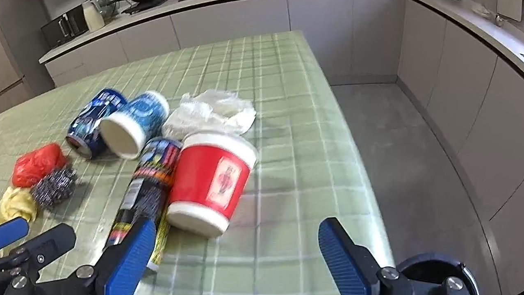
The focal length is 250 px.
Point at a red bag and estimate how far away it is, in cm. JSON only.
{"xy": [33, 165], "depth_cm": 29.7}
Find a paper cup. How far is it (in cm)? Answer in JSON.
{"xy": [216, 163], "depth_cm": 21.1}
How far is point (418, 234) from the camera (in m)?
0.91
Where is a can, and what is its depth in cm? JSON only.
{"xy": [84, 138], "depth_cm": 30.7}
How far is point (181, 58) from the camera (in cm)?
53.2
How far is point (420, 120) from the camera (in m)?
1.38
